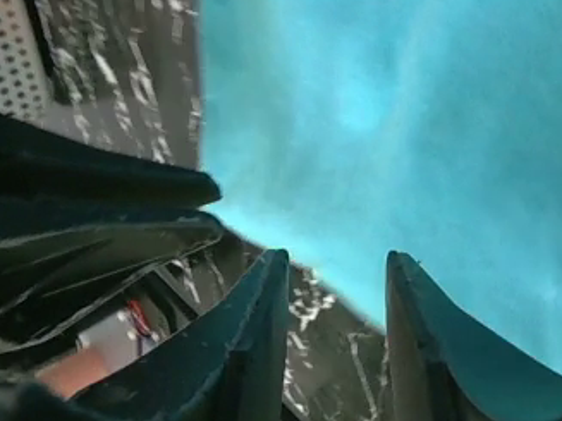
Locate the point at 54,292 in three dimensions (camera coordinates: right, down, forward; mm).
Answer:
(-78, 28, 241)

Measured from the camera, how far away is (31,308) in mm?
239

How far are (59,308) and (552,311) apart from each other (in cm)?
16.3

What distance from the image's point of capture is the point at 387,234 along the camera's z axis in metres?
0.238

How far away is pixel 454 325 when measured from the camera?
95 millimetres

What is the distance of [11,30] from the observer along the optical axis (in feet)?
1.713

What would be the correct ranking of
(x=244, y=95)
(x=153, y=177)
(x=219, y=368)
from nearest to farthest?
(x=219, y=368) → (x=153, y=177) → (x=244, y=95)

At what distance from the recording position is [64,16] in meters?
0.481

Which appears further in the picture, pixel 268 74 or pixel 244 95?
pixel 244 95

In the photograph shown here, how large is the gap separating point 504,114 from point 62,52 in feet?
1.407

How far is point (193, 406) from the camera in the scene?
6.5cm

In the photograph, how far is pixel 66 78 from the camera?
21.49 inches

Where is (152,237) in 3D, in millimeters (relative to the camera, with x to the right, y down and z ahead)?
(-42, 9, 226)

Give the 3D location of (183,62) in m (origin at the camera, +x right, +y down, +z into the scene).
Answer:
(-0.052, -0.079, 0.363)

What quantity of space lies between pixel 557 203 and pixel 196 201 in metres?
0.123

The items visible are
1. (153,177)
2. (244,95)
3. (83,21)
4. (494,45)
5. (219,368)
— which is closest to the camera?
(219,368)

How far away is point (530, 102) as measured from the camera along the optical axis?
0.534 ft

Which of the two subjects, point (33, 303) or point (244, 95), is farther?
point (244, 95)

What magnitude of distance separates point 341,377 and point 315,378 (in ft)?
0.121

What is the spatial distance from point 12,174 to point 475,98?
5.58 inches

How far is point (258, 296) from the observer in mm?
111

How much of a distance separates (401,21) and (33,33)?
1.414 feet

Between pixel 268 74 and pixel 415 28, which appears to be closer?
pixel 415 28
